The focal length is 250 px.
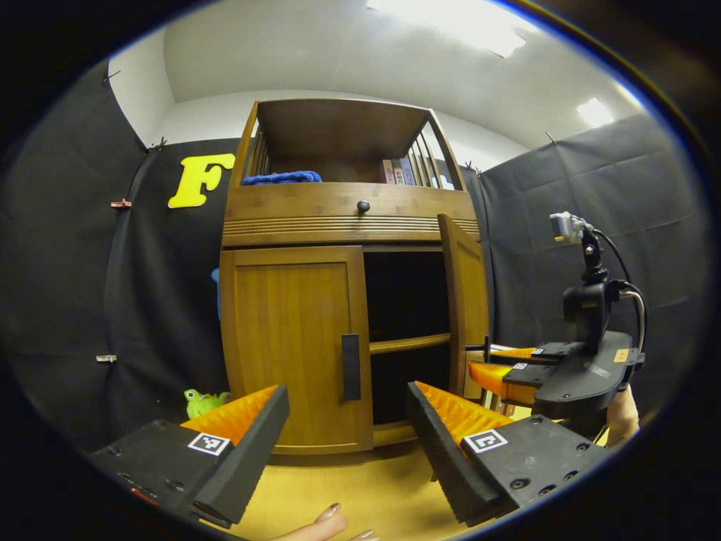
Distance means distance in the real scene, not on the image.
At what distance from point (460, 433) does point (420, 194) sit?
20.48 inches

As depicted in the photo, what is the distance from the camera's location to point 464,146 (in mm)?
1777

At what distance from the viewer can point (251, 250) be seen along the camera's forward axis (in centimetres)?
41.5

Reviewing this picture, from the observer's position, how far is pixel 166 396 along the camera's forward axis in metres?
0.605

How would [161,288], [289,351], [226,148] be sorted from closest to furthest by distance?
[289,351] < [161,288] < [226,148]

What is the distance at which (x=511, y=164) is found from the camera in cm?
113.3

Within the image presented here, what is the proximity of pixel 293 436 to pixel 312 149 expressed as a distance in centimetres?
104.5

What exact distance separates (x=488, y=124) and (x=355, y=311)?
9.595 ft

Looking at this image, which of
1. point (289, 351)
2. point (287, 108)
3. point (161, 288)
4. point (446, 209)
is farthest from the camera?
point (161, 288)

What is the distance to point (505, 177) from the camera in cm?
118.1

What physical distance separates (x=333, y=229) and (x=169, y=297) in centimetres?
74.3

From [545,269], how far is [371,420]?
1.115m

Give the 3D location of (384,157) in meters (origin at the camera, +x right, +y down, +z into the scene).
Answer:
(0.107, -0.540, 0.909)

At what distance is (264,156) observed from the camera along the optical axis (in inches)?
28.74

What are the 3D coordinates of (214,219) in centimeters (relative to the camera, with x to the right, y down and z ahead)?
(-57.2, -23.5, 80.3)

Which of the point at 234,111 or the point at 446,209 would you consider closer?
the point at 446,209

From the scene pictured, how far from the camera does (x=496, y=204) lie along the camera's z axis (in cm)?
126.6

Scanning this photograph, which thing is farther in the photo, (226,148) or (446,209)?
(226,148)

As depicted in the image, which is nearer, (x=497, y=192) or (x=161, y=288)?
(x=161, y=288)

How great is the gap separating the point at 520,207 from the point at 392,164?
2.794ft

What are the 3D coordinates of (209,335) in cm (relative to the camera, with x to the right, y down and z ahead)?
(-56.2, 27.8, 74.5)

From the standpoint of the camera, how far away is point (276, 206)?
44.5 centimetres

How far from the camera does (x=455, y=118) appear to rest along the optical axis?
1.893 metres
